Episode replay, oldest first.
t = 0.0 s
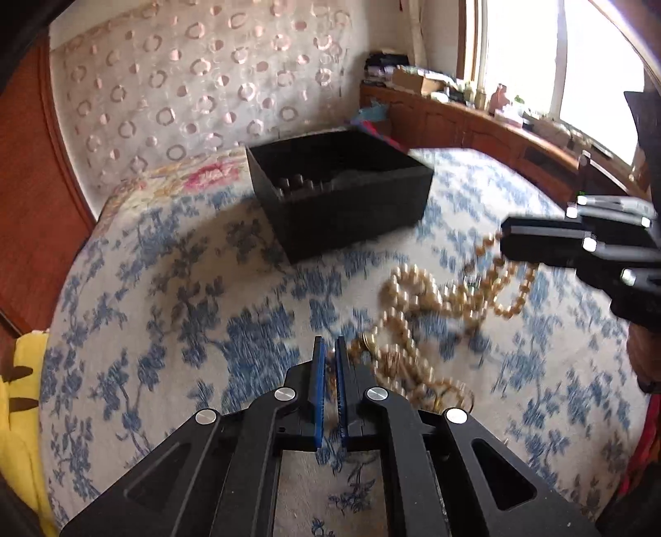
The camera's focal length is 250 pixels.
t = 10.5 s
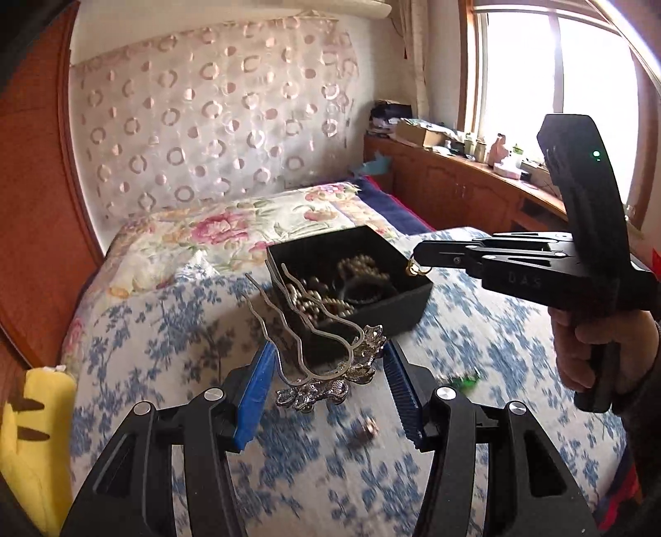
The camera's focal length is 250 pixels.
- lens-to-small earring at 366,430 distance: 173mm
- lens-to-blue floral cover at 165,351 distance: 221mm
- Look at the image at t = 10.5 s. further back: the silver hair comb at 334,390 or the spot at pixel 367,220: the spot at pixel 367,220
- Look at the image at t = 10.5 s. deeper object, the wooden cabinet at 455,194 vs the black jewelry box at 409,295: the wooden cabinet
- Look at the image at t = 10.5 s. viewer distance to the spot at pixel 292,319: 227mm
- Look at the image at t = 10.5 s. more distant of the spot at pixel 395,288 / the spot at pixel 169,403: the spot at pixel 395,288
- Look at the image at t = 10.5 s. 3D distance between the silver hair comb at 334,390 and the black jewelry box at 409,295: 122mm
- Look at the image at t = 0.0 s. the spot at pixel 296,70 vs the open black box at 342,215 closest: the open black box at 342,215
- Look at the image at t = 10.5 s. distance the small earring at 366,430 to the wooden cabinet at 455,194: 1566mm
